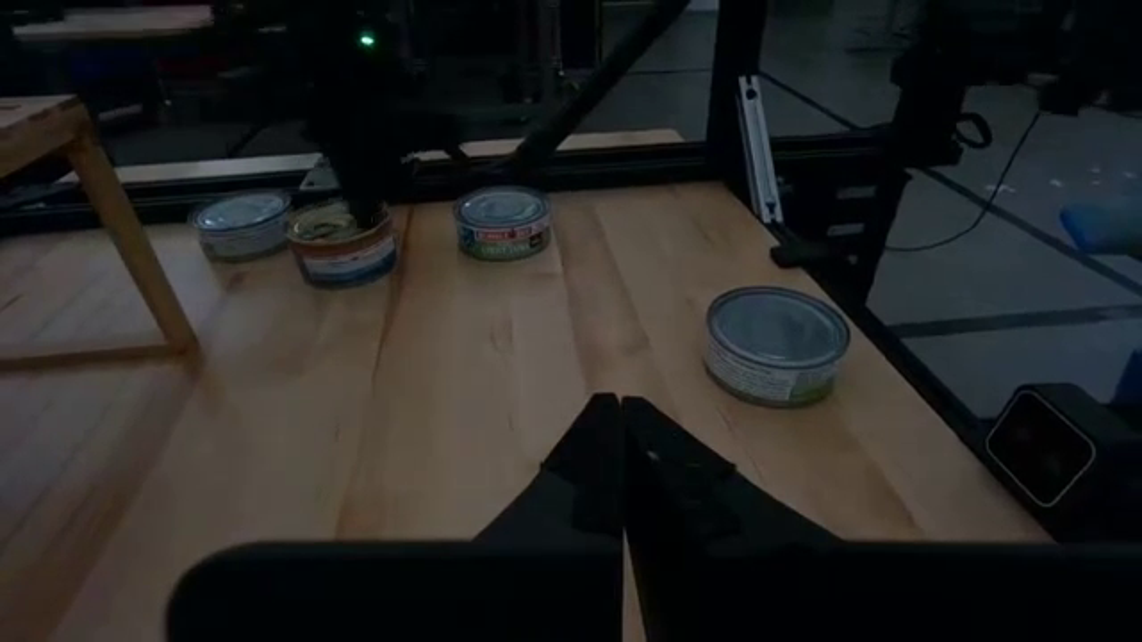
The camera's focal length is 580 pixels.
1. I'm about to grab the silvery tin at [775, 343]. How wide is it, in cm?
7.7cm
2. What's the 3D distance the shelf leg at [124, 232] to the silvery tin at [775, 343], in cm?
39.5cm
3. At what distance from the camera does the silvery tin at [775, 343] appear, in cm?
34.3cm
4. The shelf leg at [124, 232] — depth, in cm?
34.3cm
